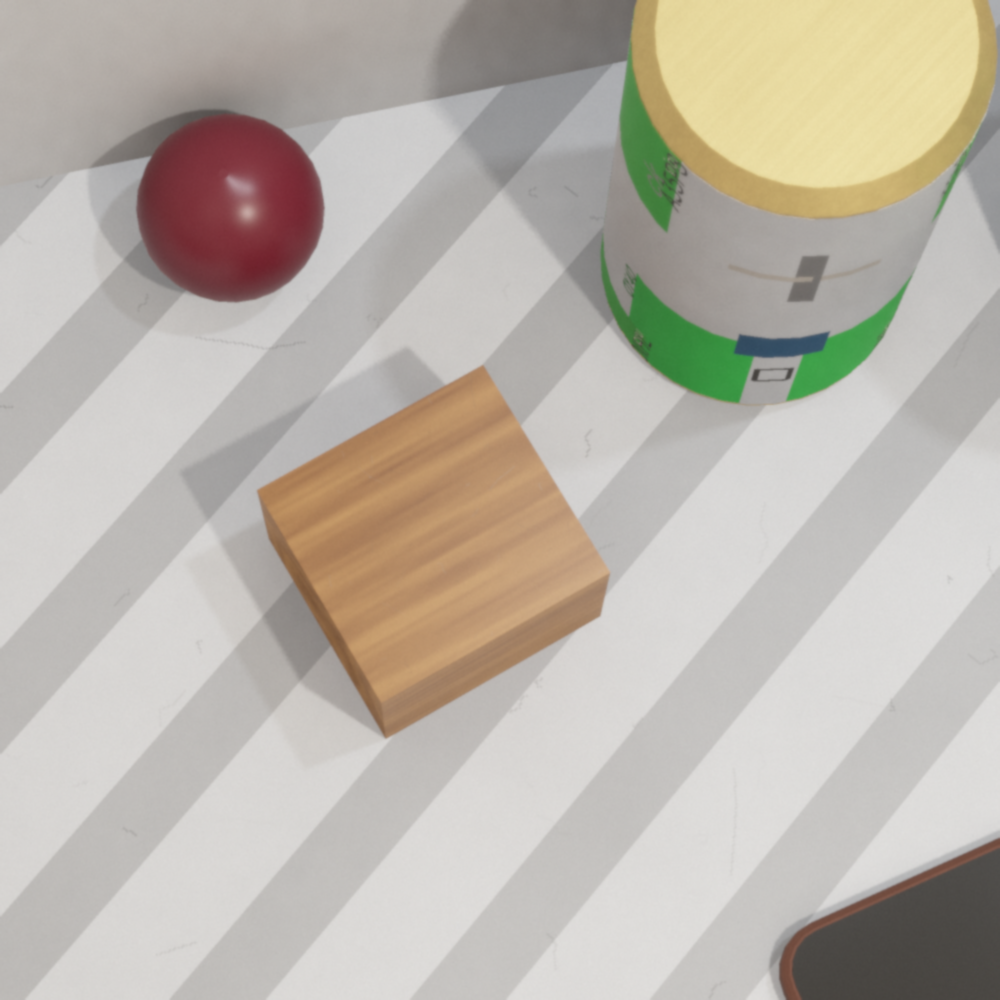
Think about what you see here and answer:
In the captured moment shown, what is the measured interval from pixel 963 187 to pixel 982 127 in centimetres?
1.5

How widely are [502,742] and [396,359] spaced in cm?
8.7

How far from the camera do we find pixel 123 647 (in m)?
0.614

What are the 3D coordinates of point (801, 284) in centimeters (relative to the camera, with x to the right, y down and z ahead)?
(5.7, -4.1, 55.0)

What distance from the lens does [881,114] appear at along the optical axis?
1.696 ft

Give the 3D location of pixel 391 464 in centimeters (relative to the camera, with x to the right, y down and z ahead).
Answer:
(-2.2, -0.7, 58.5)

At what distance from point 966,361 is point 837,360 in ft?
0.134

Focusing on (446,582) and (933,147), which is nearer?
(933,147)

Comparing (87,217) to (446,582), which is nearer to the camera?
(446,582)

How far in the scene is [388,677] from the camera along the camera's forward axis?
573 mm

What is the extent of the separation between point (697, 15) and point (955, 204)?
0.458 feet

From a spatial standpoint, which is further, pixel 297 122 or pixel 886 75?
pixel 297 122

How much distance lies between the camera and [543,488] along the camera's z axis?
0.584 m

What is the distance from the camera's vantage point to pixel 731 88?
518 millimetres

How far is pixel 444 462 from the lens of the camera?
585 millimetres

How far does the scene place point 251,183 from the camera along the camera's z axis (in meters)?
0.600

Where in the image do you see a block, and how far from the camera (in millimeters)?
[434,550], 580 millimeters

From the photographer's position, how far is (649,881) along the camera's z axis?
1.978ft
